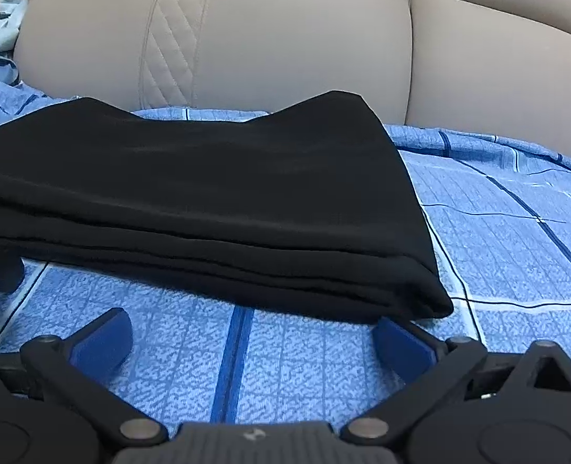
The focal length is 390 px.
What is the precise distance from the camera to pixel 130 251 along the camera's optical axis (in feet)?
0.545

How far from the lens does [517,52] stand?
454mm

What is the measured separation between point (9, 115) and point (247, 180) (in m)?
0.485

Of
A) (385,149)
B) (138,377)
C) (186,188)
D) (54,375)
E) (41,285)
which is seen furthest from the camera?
(385,149)

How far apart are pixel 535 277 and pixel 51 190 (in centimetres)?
27.4

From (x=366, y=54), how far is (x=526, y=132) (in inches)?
9.94

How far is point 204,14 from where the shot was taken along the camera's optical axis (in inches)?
18.78

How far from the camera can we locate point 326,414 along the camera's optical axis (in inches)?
4.87

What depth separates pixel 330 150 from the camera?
0.276m

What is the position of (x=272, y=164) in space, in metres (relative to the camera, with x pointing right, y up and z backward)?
(-0.008, 0.044, -0.254)

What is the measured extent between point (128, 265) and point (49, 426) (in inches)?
4.93

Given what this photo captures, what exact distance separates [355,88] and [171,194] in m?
0.374

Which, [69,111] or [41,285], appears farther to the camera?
[69,111]

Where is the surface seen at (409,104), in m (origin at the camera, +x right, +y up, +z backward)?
(0.174, 0.174, -0.505)

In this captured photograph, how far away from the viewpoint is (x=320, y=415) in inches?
4.85

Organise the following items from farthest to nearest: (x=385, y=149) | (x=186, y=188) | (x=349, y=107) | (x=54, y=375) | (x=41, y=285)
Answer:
(x=349, y=107) → (x=385, y=149) → (x=186, y=188) → (x=41, y=285) → (x=54, y=375)

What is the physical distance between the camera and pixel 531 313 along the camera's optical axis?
0.548 feet

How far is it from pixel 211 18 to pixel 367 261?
46.3cm

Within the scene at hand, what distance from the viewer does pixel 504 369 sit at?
0.080 metres

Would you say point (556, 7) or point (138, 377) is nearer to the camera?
point (138, 377)

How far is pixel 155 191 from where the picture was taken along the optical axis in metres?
0.201

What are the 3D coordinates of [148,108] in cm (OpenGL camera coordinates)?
(-19.2, 17.5, -51.0)

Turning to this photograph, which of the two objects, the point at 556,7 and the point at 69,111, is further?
the point at 556,7
